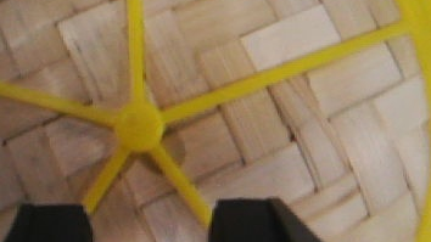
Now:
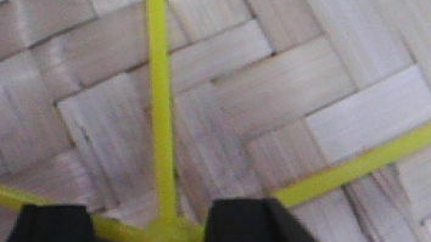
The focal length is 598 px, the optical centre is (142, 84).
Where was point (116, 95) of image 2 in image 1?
[101, 18]
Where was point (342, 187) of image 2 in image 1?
[267, 88]
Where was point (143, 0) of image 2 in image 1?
out of view
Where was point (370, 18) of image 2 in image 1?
out of view
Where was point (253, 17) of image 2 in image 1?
out of view
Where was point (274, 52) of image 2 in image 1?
out of view
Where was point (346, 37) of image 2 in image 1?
out of view
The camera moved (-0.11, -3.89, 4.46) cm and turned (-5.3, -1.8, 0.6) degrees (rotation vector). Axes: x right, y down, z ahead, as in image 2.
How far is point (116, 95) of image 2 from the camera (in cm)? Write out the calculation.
Match in image 1: (101, 18)
Lens distortion: small
Corrected for the turn = (101, 18) rotated by (5.3, 1.8, -0.6) degrees = (118, -38)
Shift in y = -38 - 95 = -133 px
Pixels from centre = -38 - 84 = -122 px
Depth = (focal length * move down - pixels from centre * move ahead) / shift = (598 * (-3.89) - (-122) * 4.46) / (-133) = (-2326.22 - (-544.12)) / (-133) = -1782.1 / (-133) = 13.4 cm
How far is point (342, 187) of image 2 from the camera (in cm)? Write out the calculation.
Match in image 1: (267, 88)
Lens distortion: small
Corrected for the turn = (267, 88) rotated by (5.3, 1.8, -0.6) degrees = (287, 31)
Shift in y = 31 - 187 = -156 px
Pixels from centre = 31 - 84 = -53 px
Depth = (focal length * move down - pixels from centre * move ahead) / shift = (598 * (-3.89) - (-53) * 4.46) / (-156) = (-2326.22 - (-236.38)) / (-156) = -2089.84 / (-156) = 13.4 cm
